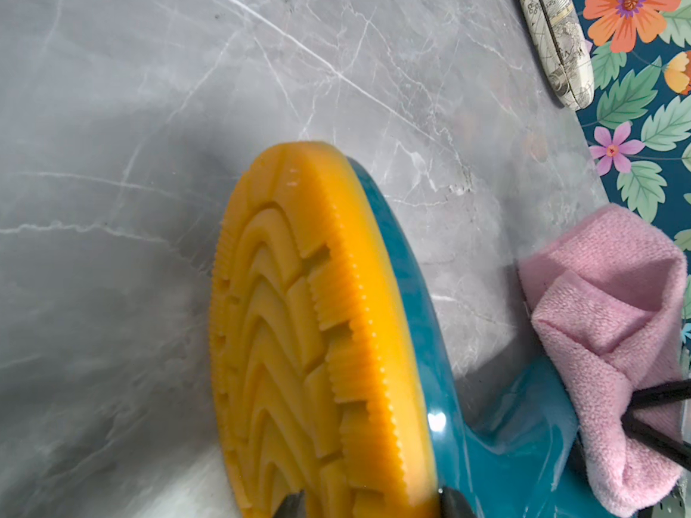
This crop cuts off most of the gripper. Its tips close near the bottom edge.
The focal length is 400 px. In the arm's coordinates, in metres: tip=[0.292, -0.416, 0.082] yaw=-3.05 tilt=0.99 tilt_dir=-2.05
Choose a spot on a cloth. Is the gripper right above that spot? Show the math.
Cloth: pixel (612, 322)
Going straight down, the gripper lands at: (262, 482)
Gap right in the image ≈ 0.199 m
Gap up in the image ≈ 0.074 m
Image right, in the arm's axes = (cos(yaw), sin(yaw)) = (cos(-3.05), sin(-3.05)) = (-0.996, -0.091)
Image up, in the arm's axes = (-sin(yaw), cos(yaw)) = (0.091, -0.996)
Move = gap right × image right + gap up × image up = 0.199 × (-0.996, -0.091) + 0.074 × (0.091, -0.996) = (-0.191, -0.092) m
Goal = tip + move = (0.292, -0.416) + (-0.191, -0.092) = (0.101, -0.508) m
Distance to move = √((-0.191)² + (-0.092)²) = 0.212 m
Lined up (within 0.02 m)? 0.212 ≥ 0.02, so no
